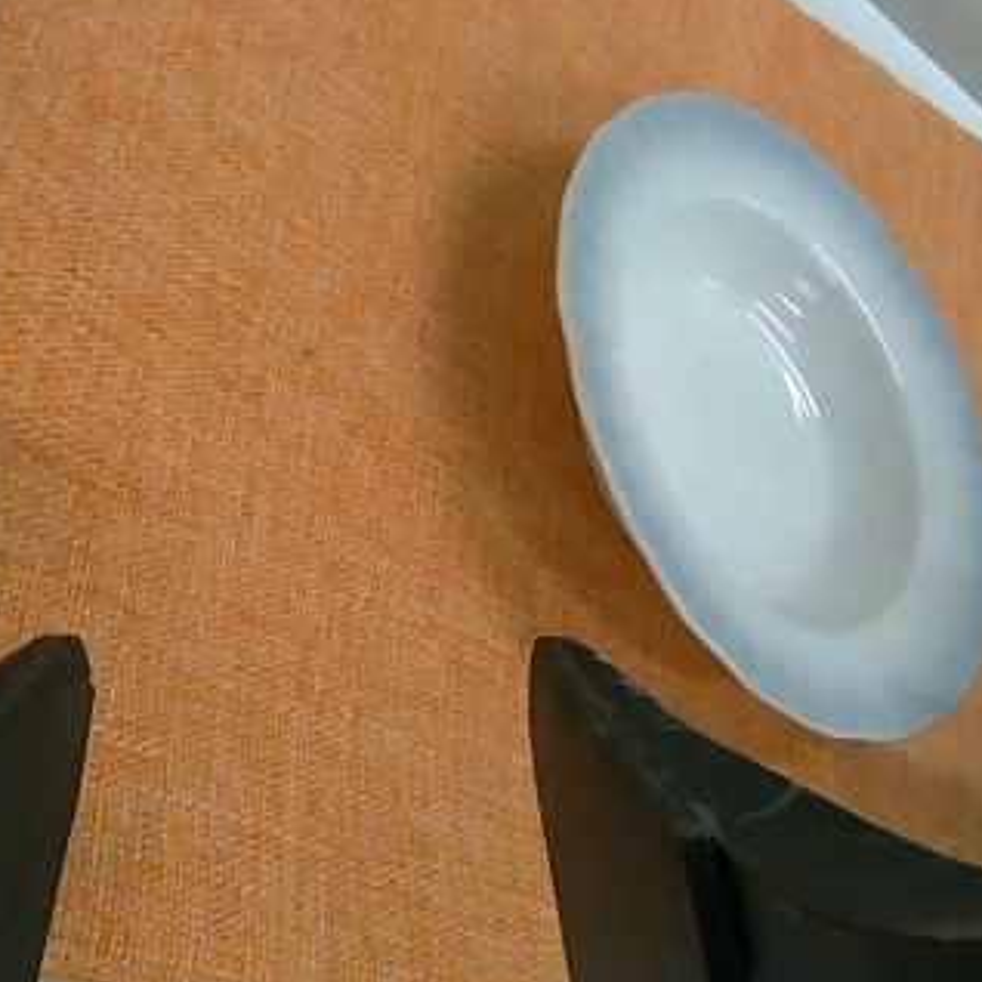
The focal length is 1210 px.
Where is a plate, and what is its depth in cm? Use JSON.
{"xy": [785, 436], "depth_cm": 36.1}
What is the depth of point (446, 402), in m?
0.289
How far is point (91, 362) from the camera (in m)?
0.233
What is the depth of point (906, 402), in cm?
36.8
